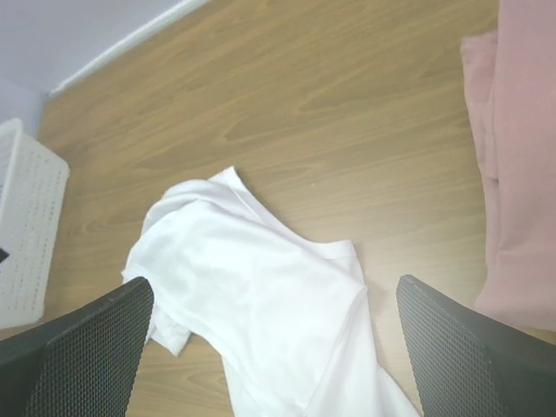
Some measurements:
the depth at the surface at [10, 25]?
Looks like 760 millimetres.
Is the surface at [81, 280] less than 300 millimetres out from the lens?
no
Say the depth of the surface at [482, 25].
The camera is 361 millimetres from the surface at [482, 25].
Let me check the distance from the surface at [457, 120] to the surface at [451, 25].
Close to 95 millimetres.
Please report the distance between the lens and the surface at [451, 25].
Around 378 millimetres.
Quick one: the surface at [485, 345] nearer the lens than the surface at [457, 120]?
yes
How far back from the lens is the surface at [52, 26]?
About 758 millimetres.
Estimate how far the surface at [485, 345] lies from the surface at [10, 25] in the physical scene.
They're about 916 millimetres apart.
